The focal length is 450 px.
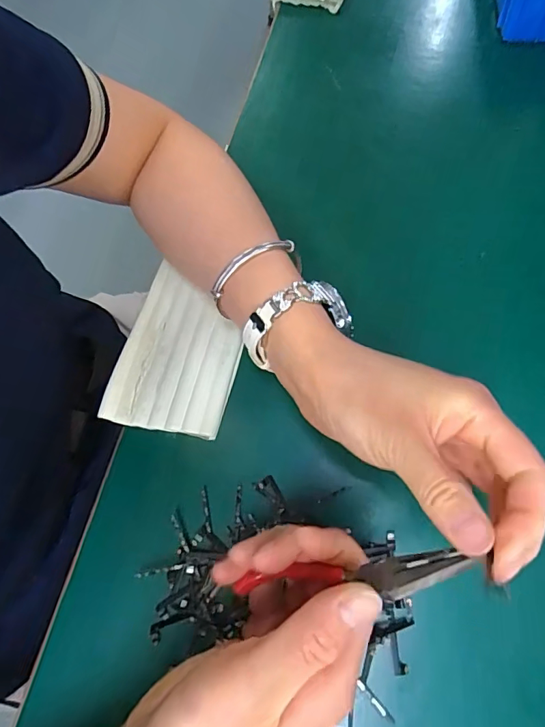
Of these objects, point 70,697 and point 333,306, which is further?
point 70,697

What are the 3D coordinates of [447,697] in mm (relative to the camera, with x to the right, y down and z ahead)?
(100, 182, 267)

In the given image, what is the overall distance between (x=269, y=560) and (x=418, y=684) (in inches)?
5.03

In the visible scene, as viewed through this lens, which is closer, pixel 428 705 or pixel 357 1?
pixel 428 705

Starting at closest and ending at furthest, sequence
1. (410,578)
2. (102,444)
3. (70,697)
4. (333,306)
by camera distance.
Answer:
1. (410,578)
2. (333,306)
3. (70,697)
4. (102,444)

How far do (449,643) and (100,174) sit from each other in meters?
0.365

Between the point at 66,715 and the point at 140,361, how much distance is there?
19.5cm

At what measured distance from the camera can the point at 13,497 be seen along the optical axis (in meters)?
0.307

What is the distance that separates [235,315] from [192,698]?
0.597 ft

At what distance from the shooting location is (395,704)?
0.268 meters

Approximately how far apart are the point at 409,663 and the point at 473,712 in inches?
1.60

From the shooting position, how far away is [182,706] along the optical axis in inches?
7.33

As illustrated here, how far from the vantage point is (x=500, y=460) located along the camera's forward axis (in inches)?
7.53

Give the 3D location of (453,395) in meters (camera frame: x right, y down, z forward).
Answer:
(0.084, 0.013, 0.202)

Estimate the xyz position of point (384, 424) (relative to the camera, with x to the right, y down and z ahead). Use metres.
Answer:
(0.052, 0.025, 0.204)

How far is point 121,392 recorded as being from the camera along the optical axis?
0.321m

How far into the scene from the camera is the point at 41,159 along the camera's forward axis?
25.6 centimetres

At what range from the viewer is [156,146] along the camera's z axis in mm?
307

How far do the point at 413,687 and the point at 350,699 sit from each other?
9.8cm

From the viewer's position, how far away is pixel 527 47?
0.378m

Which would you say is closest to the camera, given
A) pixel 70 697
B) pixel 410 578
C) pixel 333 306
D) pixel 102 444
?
pixel 410 578

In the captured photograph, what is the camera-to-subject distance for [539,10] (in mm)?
340

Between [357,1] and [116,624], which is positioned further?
[357,1]
